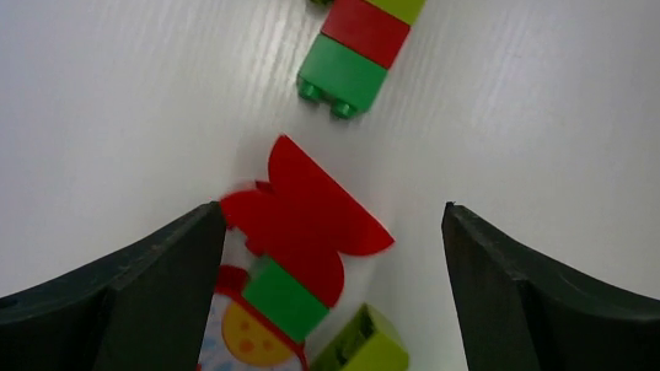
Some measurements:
the green brick near (279, 297) grip opening = 1.9 centimetres
the green brick near (279, 297) length estimate = 3.4 centimetres
viewer distance to the green brick near (279, 297) = 19.2 centimetres
